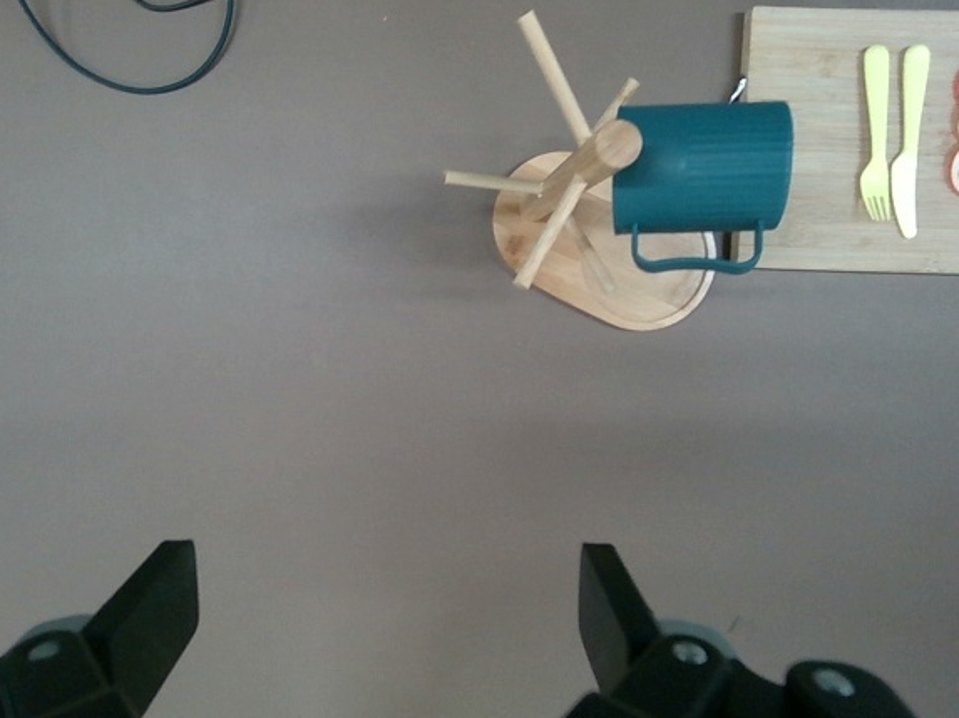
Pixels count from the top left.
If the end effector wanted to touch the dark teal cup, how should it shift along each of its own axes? 17.4 cm to the right, 13.9 cm up and 22.2 cm forward to get there.
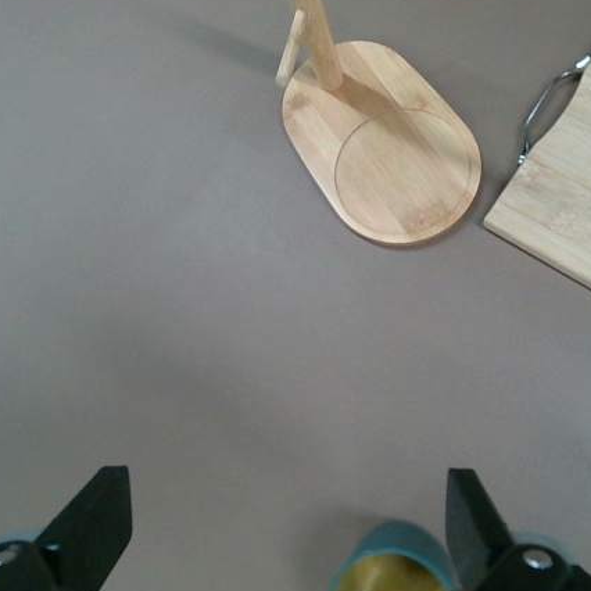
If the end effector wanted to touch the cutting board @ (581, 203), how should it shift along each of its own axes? 22.0 cm to the right, 11.3 cm up and 28.0 cm forward to get there.
